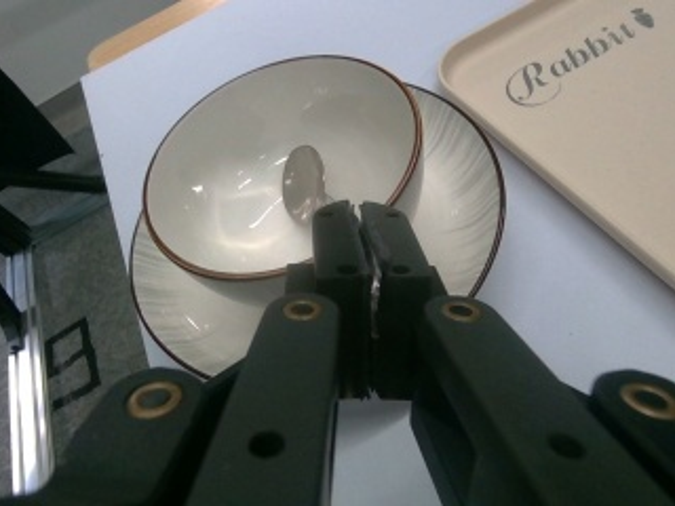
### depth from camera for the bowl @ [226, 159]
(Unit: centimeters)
21.6 centimeters

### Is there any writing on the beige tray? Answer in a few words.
Yes, there is.

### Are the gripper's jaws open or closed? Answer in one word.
Closed

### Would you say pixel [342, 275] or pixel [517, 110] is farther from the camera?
Pixel [517, 110]

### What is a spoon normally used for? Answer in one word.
Eating

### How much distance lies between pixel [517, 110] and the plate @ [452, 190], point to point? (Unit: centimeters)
7.6 centimeters

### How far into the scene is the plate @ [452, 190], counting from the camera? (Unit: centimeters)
22.2 centimeters

